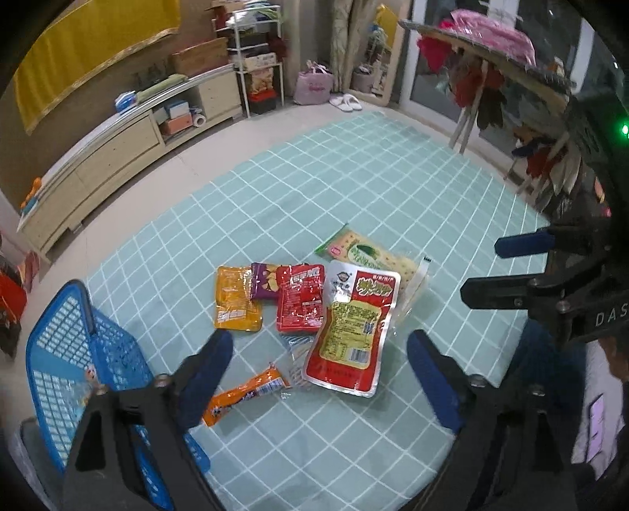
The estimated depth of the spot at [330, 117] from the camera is 53 in.
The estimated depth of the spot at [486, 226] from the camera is 13 in.
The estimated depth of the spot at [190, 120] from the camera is 44 in.
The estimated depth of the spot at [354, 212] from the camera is 13 in.
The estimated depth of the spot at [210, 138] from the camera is 48 in.
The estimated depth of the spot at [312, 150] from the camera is 17 in.
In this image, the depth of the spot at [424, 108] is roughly 53 in.
